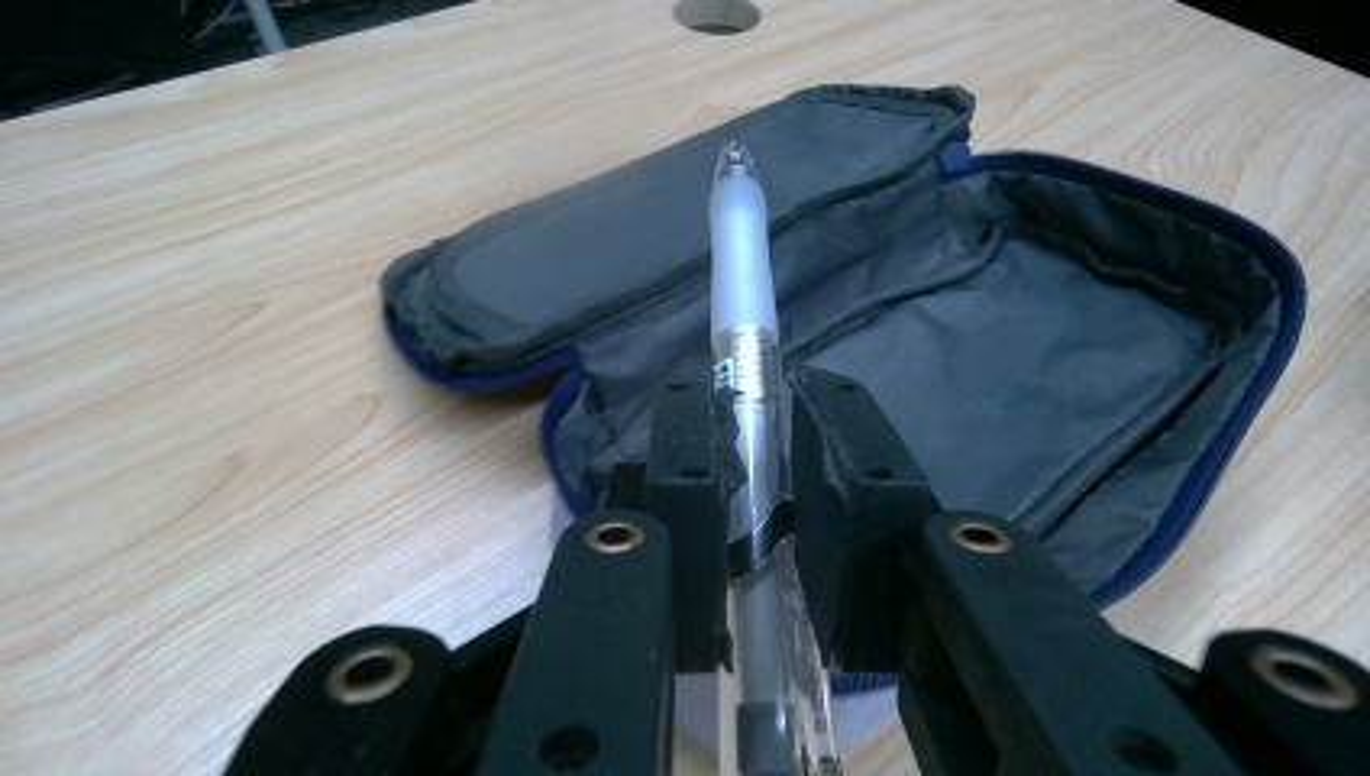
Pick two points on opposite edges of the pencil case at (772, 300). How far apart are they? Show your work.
True size ~ 25.6 cm
Edge pixels: (435, 242), (1272, 387)
Size in pixels = sqrt((1272 - 435)**2 + (387 - 242)**2) = 849 px
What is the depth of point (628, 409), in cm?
20.7
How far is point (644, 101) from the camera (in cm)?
33.7
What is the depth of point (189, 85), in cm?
33.5
